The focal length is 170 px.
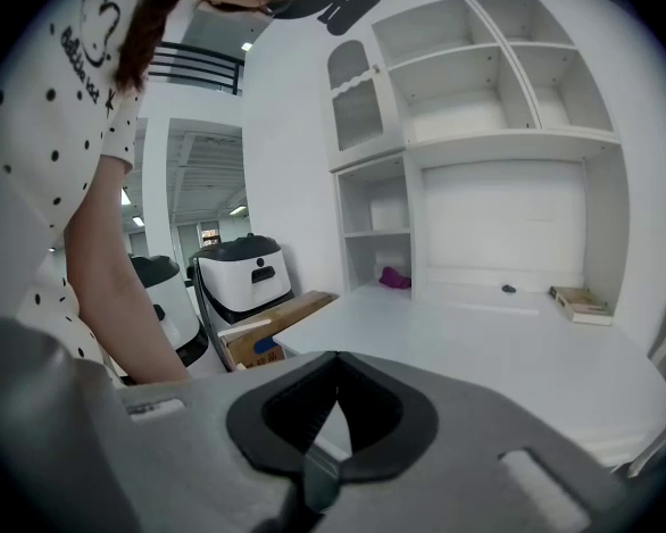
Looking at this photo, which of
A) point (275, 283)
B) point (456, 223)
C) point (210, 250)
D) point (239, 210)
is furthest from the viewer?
point (239, 210)

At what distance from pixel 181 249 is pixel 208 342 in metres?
6.46

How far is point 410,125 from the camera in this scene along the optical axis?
0.49m

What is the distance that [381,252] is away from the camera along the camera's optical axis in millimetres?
817

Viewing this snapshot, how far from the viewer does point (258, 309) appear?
0.95 metres

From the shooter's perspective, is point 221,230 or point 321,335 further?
point 221,230

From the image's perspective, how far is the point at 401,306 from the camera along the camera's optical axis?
1.747ft

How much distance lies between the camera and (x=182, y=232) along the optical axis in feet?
16.32

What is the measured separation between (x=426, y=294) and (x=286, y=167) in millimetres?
1184

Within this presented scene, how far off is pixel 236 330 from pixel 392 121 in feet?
3.13

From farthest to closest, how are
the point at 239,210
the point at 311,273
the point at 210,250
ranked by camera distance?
the point at 239,210 → the point at 311,273 → the point at 210,250

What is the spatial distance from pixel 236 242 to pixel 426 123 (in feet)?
3.61

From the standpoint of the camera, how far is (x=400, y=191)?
2.249 feet

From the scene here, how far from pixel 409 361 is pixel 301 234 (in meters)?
1.02

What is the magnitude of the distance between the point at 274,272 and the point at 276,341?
0.67 meters

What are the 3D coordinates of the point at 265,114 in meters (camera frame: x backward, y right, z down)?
(-1.163, -0.605, -1.332)

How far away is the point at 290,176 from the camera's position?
1.11m

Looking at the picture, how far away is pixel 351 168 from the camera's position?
55.6 cm

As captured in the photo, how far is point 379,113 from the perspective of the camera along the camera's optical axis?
427 mm

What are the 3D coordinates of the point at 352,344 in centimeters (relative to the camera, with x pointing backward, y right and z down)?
(-39.5, 4.7, 19.1)

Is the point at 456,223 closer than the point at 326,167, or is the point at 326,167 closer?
the point at 456,223

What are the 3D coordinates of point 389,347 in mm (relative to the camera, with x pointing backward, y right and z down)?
(-365, 129, 187)

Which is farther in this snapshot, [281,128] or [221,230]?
[221,230]
